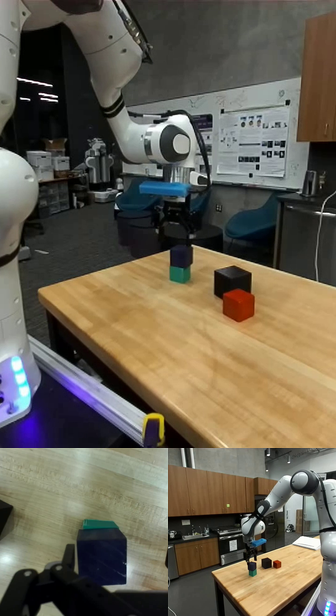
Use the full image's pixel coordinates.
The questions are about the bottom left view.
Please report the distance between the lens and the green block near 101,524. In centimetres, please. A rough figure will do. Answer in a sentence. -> The picture puts the green block near 101,524 at a depth of 23 cm.
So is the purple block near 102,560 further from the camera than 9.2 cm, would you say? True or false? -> true
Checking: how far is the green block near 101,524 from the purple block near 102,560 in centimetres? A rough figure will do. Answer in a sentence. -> In the real scene, the green block near 101,524 and the purple block near 102,560 are separated by 8 cm, point to point.
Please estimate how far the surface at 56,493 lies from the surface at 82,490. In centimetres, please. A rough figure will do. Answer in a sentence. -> The segment joining the surface at 56,493 and the surface at 82,490 has a length of 4 cm.
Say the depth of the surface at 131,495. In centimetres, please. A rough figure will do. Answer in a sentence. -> The camera depth at the surface at 131,495 is 25 cm.
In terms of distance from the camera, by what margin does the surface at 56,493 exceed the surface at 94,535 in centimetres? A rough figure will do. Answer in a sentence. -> The surface at 56,493 sits deeper in the scene than the surface at 94,535, by 7 cm.
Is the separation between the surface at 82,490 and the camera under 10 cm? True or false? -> false
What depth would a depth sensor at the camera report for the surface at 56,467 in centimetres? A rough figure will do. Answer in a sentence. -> The range from the camera to the surface at 56,467 is 24 cm.
